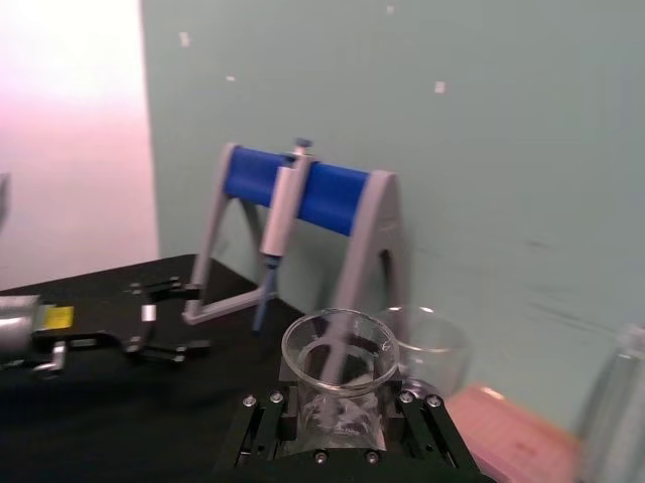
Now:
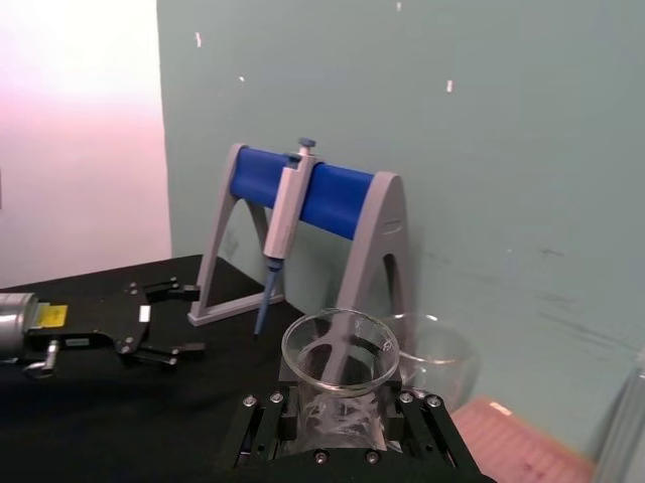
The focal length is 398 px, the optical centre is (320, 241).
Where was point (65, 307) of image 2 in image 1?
[70, 308]
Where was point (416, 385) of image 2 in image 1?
[412, 375]
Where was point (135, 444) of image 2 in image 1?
[142, 441]
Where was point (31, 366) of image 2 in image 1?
[38, 368]
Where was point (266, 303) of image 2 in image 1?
[265, 299]
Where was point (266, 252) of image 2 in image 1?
[264, 249]
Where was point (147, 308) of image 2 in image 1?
[151, 307]
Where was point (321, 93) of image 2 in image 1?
[313, 93]
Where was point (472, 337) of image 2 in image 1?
[464, 327]
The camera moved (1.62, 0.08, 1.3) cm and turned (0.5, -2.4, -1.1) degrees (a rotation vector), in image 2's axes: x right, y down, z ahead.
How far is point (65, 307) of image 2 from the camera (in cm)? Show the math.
Same point in image 1: (70, 308)
Lens distortion: small
With the camera's turn undone = (70, 308) rotated by (-0.5, 2.4, 1.1) degrees = (91, 305)
Shift in x = 91 - 65 = 26 px
Pixels from centre = 91 - 320 = -229 px
Depth = (focal length * move right - pixels from centre * move ahead) / shift = (398 * 1.62 - (-229) * 1.3) / 26 = (644.76 - (-297.7)) / 26 = 942.46 / 26 = 36.2 cm
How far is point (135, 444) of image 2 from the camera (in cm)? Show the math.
Same point in image 1: (142, 441)
Lens distortion: small
With the camera's turn undone = (142, 441) rotated by (-0.5, 2.4, 1.1) degrees = (157, 439)
Shift in x = 157 - 135 = 22 px
Pixels from centre = 157 - 320 = -163 px
Depth = (focal length * move right - pixels from centre * move ahead) / shift = (398 * 1.62 - (-163) * 1.3) / 22 = (644.76 - (-211.9)) / 22 = 856.66 / 22 = 38.9 cm
